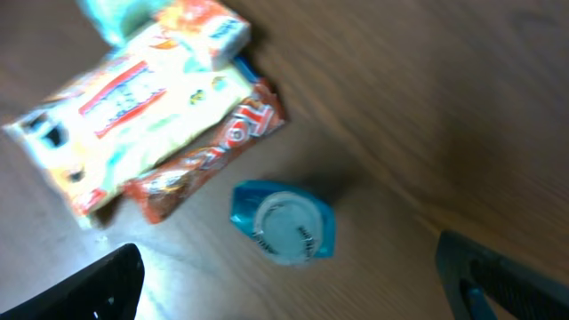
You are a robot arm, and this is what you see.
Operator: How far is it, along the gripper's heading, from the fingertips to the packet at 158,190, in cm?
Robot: I'd say 15.8 cm.
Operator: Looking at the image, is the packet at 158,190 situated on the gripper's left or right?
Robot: It's left for the packet at 158,190.
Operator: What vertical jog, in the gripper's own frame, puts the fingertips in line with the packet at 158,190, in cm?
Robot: Shift 6.7 cm down.
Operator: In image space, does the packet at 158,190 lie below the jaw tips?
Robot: No.
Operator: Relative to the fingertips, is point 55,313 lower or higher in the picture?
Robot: Point 55,313 is lower in the picture.
